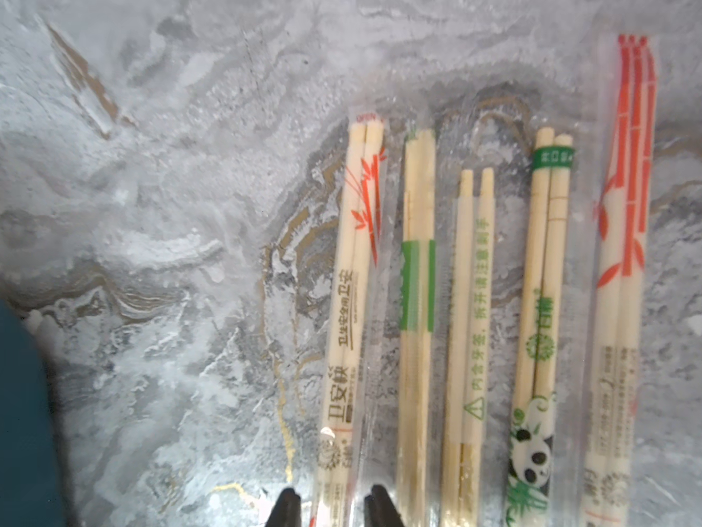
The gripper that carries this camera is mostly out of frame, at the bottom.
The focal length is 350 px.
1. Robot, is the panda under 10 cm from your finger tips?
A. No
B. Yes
B. Yes
